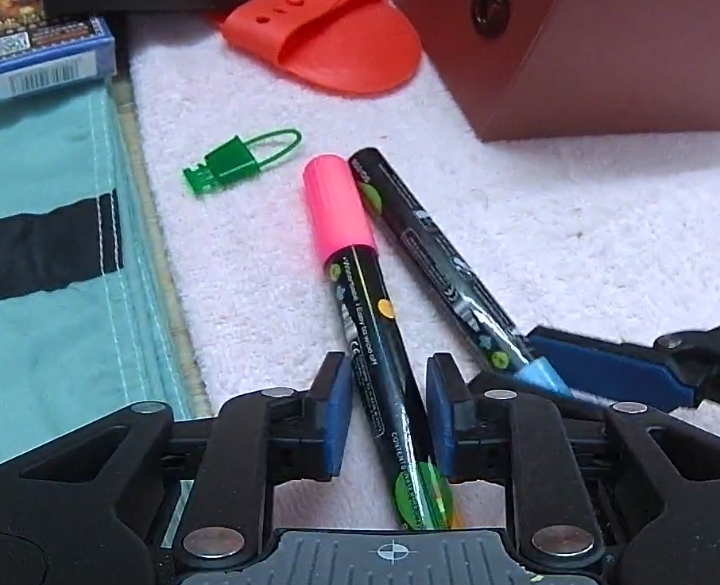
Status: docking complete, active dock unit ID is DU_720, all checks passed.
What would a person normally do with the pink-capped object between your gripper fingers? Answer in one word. Draw
Distance of the orange silicone mitt at [325, 45] from the lens? 24.8 centimetres
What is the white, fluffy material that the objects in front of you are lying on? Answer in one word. Towel
Which is the closer of the two, the spot at [643, 228] or the pink cap at [339, 209]? the pink cap
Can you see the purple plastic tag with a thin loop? The tag with a loop is green.
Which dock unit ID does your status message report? DU_720
